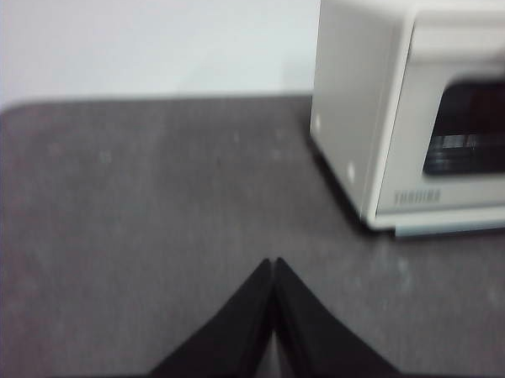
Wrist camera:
Suppose you drive the end effector forward by 3 inches. Would you still come up short of the oven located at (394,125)?
1. Yes
2. No
1. Yes
What move in the plane at right angles to the fingers makes the tool tip face the oven head-on?
1. 3.5 inches to the left and 0.3 inches up
2. 3.5 inches to the right and 0.3 inches up
2. 3.5 inches to the right and 0.3 inches up
